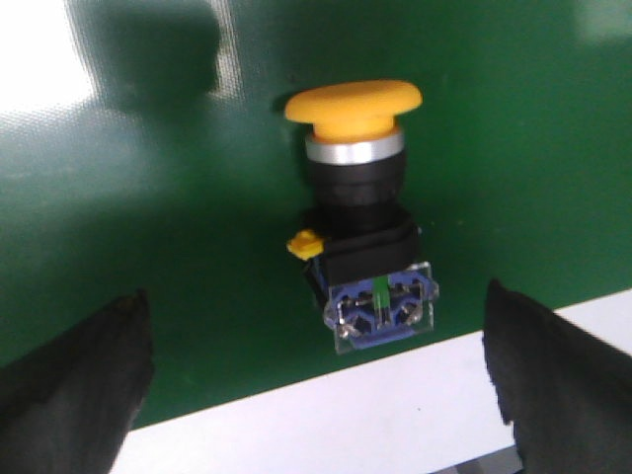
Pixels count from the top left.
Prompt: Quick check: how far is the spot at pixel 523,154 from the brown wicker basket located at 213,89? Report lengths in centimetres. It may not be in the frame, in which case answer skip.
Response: skip

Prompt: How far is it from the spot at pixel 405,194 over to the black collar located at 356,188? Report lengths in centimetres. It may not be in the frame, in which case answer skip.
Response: 4

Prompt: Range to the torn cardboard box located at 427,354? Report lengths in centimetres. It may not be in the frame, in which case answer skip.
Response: skip

